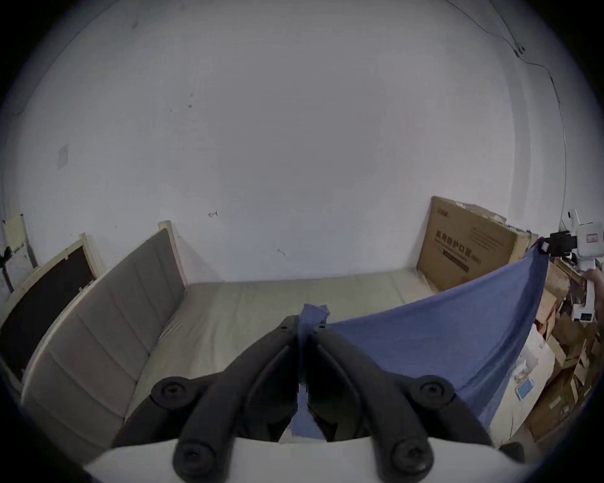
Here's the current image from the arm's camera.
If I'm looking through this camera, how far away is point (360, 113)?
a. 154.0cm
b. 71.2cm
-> b
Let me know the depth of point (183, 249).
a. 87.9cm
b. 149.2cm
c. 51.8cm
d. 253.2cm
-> a
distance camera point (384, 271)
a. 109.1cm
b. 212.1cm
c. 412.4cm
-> a
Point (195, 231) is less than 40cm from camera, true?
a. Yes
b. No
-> b
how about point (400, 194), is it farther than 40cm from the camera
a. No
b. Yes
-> b
